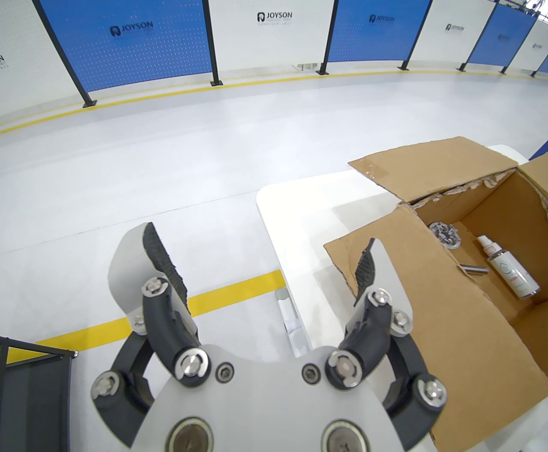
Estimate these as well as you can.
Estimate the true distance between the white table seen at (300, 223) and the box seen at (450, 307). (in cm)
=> 28 cm.
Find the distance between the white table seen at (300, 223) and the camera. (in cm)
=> 43 cm.
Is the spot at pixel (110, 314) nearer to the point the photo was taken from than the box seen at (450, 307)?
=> No.
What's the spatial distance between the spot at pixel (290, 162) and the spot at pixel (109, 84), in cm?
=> 215 cm.
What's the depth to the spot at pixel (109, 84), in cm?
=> 204 cm.
